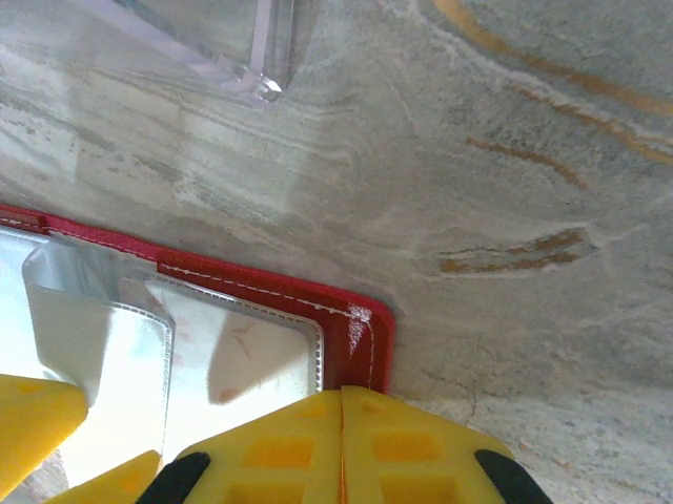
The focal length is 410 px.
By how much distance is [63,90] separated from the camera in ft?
0.307

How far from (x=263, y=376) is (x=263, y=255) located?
2.9 cm

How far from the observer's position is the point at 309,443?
0.224 feet

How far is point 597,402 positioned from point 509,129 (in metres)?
0.051

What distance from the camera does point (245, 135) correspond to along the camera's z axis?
0.261ft

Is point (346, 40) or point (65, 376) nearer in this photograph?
point (346, 40)

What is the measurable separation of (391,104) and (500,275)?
0.113 feet

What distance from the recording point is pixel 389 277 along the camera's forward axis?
0.261ft

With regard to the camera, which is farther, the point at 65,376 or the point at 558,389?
the point at 65,376

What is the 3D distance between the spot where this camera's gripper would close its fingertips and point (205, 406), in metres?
0.039

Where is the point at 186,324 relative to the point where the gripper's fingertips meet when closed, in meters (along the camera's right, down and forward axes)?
(-0.038, -0.018, 0.006)

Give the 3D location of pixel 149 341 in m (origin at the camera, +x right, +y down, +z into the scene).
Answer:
(-0.049, 0.023, 0.107)

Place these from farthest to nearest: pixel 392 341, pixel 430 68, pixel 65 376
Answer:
1. pixel 65 376
2. pixel 392 341
3. pixel 430 68

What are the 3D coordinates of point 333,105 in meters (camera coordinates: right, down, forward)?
(-0.001, -0.025, 0.070)

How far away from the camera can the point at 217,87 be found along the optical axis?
0.255ft

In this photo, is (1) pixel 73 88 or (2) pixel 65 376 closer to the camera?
(1) pixel 73 88

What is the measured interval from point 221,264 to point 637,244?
0.257 ft

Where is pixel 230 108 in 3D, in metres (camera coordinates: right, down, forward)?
(-0.021, -0.028, 0.078)

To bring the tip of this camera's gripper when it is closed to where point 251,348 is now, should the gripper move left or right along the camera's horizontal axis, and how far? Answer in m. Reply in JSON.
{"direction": "left", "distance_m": 0.021}

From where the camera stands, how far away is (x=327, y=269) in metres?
0.084

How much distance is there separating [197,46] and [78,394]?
0.109m

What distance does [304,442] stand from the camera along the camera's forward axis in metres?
0.069

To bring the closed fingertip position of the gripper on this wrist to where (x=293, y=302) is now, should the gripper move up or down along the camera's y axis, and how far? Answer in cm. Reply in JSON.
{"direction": "up", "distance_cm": 2.5}

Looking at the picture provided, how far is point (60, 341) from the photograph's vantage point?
0.400ft

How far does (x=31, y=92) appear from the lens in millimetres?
98

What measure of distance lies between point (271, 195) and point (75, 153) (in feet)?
0.185

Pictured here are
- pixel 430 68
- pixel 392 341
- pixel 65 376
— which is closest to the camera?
pixel 430 68
